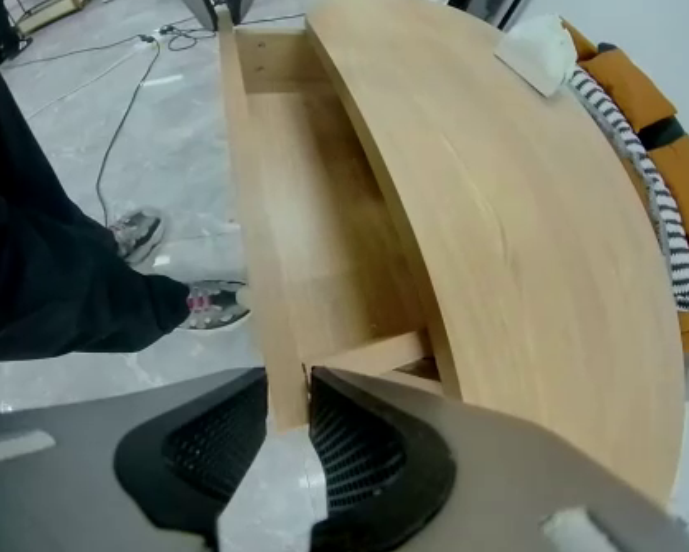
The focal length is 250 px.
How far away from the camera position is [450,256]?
0.129 meters

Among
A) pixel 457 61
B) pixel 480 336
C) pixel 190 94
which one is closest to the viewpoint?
pixel 480 336

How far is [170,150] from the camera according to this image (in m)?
0.534

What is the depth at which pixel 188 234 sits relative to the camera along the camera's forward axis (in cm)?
50.5

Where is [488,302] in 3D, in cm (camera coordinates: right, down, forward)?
(7.6, 1.5, 12.8)

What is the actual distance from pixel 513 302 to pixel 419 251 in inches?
2.51

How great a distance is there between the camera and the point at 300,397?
10.5 cm

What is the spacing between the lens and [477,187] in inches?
5.85

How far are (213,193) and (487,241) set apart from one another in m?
0.603

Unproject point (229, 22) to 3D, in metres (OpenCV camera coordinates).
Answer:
(-0.103, -0.258, 0.159)

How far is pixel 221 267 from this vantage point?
513mm

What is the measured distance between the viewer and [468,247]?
13.3 centimetres

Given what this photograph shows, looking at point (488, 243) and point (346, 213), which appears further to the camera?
point (346, 213)

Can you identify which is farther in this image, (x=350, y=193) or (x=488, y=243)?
(x=350, y=193)

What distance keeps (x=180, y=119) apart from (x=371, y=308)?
0.814m

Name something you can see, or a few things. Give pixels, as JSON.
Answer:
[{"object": "panel", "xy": [256, 190]}, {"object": "striped cloth", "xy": [655, 178]}]

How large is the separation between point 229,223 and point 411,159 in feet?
1.675

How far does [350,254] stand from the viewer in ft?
0.584
